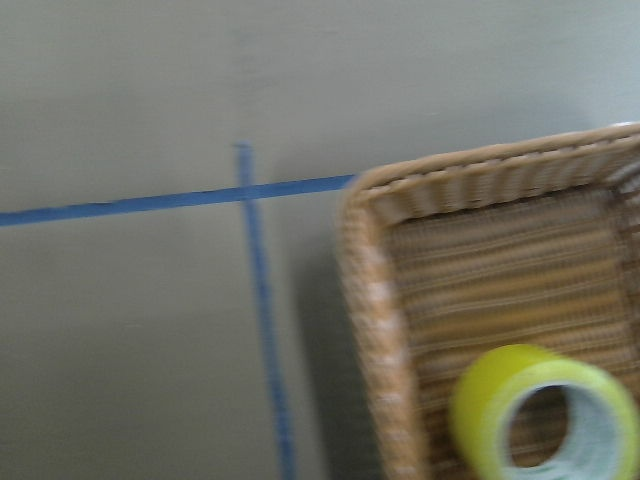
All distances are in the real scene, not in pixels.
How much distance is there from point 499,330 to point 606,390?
2.96 inches

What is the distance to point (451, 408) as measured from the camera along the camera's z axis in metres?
0.340

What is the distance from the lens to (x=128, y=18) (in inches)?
13.16

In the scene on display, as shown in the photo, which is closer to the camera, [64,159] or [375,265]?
[375,265]

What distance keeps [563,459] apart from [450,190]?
0.729 ft

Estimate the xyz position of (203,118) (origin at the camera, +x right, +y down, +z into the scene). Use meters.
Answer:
(-0.085, -0.090, 0.338)

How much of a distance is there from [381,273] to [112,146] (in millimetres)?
212

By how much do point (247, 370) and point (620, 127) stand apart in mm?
294

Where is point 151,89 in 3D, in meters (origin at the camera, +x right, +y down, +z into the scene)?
(-0.122, -0.111, 0.336)

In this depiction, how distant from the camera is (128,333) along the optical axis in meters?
0.337

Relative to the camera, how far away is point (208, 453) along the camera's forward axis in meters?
0.340

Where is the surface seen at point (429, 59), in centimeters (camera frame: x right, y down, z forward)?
(8.1, -13.7, 34.7)

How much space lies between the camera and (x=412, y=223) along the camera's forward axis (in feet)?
1.106

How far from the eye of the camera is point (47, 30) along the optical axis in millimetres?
331

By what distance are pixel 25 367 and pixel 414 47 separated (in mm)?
367

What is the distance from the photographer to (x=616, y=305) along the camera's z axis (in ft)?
1.139

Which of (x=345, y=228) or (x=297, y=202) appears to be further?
(x=297, y=202)

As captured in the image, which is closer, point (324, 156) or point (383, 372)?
point (383, 372)

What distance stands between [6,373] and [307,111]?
0.945 ft

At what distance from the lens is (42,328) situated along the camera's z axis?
33.4cm

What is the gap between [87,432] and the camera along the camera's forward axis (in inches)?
13.23
